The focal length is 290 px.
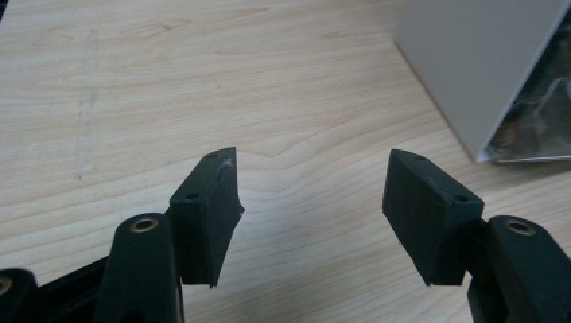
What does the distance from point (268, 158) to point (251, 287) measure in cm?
7.7

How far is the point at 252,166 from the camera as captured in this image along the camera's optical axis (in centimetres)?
18.3

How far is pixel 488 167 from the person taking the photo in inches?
7.19

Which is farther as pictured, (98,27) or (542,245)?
(98,27)

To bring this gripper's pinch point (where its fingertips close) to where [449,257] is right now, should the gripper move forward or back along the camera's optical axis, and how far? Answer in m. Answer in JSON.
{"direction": "back", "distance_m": 0.038}

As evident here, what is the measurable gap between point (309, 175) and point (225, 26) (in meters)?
0.162

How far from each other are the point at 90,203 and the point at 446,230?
181 mm

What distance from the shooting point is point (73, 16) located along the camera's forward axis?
0.261m

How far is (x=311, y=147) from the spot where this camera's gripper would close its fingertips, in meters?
0.079

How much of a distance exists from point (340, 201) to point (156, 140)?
0.407 feet

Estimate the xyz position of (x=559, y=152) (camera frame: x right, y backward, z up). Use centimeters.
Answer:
(13.6, -14.5, 0.5)

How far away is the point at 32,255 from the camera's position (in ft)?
0.507

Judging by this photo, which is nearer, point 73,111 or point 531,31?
point 531,31

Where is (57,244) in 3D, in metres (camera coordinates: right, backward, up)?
(-0.124, -0.157, -0.045)

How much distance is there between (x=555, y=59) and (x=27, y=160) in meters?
0.296

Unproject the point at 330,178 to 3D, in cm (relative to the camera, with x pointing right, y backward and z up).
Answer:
(2.7, -17.8, -1.0)

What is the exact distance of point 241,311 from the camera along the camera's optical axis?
5.56 inches

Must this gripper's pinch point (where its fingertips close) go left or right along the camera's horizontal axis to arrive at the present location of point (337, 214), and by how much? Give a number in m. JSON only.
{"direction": "right", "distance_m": 0.020}

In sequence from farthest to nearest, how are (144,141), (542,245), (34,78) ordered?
1. (34,78)
2. (144,141)
3. (542,245)

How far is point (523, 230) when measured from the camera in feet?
0.214

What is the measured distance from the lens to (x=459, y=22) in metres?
0.173

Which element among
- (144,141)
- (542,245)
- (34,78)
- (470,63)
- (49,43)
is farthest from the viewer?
(49,43)

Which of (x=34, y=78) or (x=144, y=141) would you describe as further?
(x=34, y=78)

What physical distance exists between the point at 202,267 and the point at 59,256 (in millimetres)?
128

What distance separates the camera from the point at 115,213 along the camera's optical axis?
16.6 centimetres

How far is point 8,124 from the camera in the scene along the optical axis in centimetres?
19.8

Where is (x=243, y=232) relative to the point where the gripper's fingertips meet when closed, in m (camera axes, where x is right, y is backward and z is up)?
(-0.033, -0.048, -0.031)
